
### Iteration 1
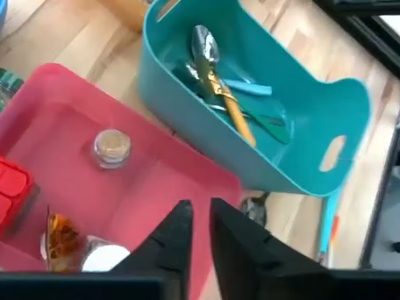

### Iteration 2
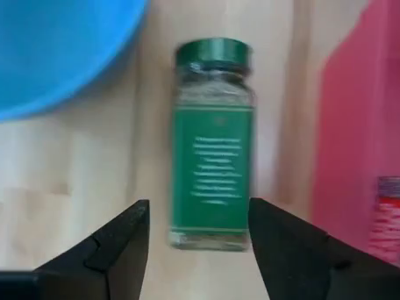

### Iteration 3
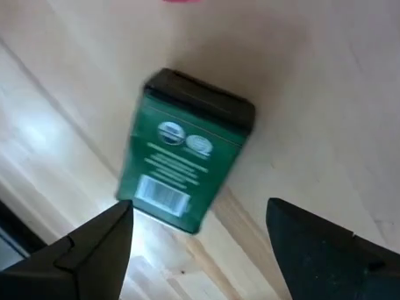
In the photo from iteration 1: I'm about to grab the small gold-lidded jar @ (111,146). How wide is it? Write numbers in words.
Four centimetres.
